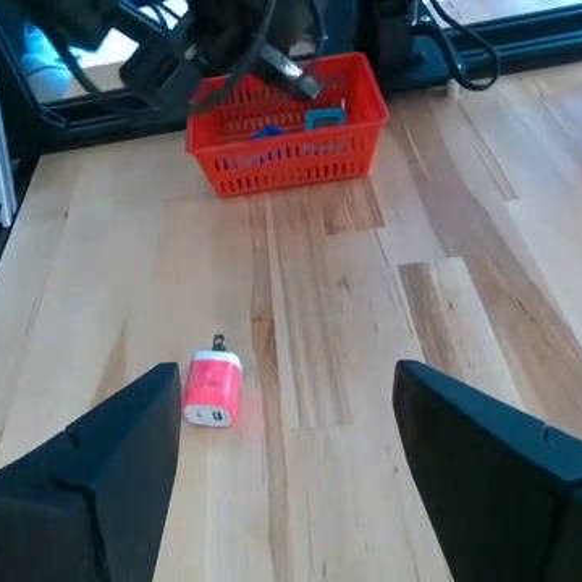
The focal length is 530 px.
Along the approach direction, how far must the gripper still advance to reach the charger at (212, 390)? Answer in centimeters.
I'd say 15.7 cm.
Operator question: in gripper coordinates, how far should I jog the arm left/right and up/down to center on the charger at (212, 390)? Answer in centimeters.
Shift 3.1 cm to the left and 9.8 cm down.
